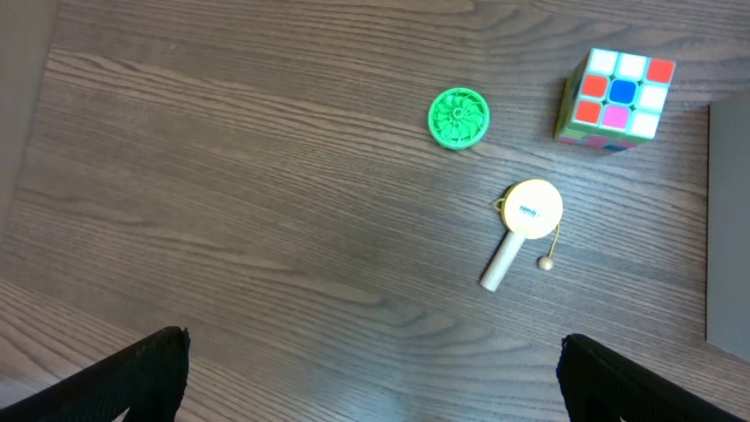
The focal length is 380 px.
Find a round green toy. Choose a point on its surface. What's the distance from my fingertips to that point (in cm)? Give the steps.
Where the fingertips would meet: pixel (372, 346), depth ≈ 9.5 cm
Round green toy: pixel (458, 120), depth ≈ 32.2 cm
Forward = object depth − fingertip depth = 32.2 − 9.5 = 22.7 cm
Right of the fingertips ≈ 7.0 cm
Down from the fingertips ≈ -11.1 cm
Total distance = √(forward² + right² + down²) = √(22.7² + 7.0² + (-11.1)²) = 26.2 cm
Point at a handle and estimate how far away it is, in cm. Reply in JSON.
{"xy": [504, 260], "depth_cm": 32.0}
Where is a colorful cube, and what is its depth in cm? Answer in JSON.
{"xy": [616, 99], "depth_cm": 26.7}
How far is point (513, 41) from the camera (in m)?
0.34
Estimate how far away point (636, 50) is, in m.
0.32
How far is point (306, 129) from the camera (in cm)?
37.4
